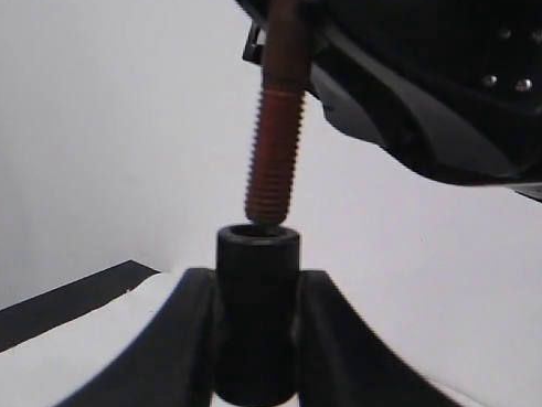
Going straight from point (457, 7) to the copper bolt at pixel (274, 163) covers 5 centimeters.
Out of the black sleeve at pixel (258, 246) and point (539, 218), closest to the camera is the black sleeve at pixel (258, 246).
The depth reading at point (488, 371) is 70 centimeters.
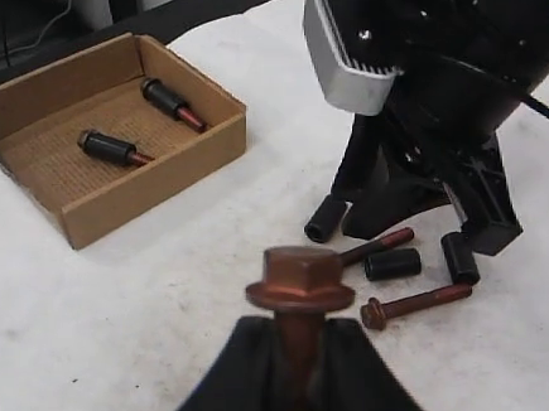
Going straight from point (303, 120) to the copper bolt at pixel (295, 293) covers 41 centimeters.
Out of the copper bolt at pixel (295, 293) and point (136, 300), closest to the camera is the copper bolt at pixel (295, 293).
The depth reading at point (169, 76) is 53 centimeters.
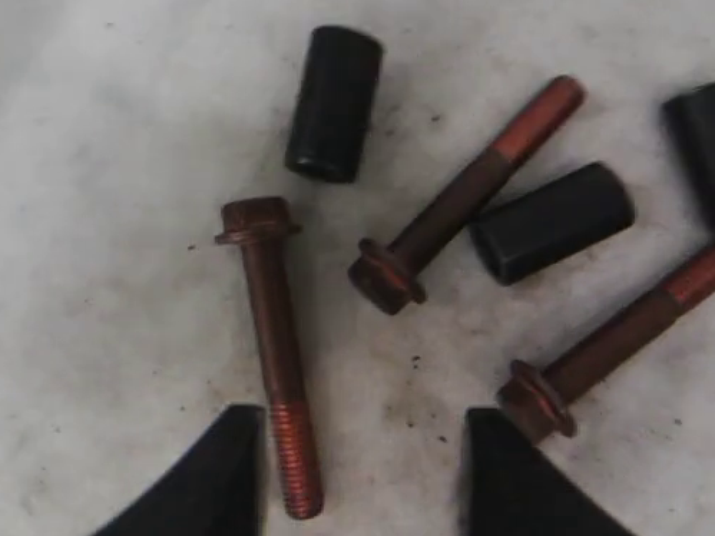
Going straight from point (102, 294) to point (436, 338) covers 8 centimeters.
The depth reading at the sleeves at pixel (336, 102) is 16 centimeters.
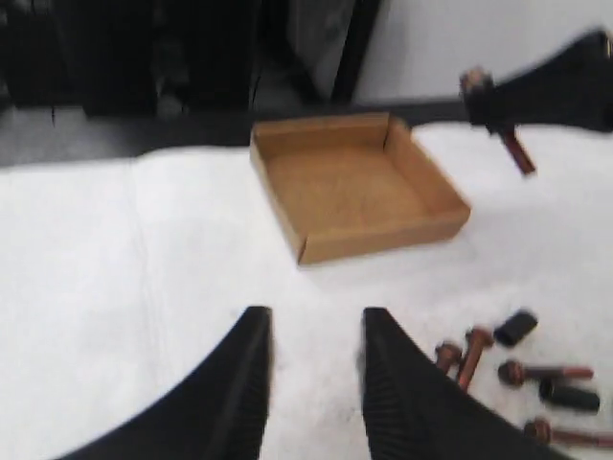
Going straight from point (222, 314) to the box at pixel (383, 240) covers 14 centimeters.
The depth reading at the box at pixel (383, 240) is 39 centimeters.
